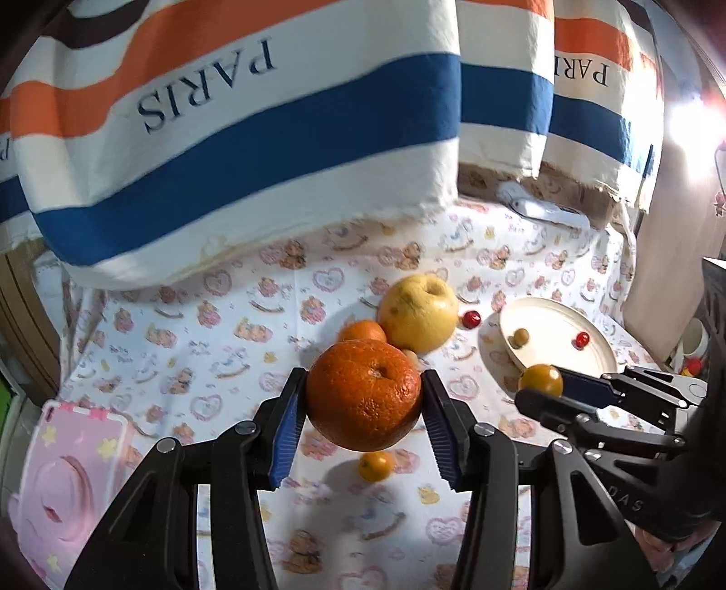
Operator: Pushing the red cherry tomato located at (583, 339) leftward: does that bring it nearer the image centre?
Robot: yes
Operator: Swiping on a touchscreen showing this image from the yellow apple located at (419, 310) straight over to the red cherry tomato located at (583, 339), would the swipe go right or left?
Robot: right
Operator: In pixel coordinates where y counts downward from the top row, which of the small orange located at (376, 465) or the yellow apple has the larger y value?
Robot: the small orange
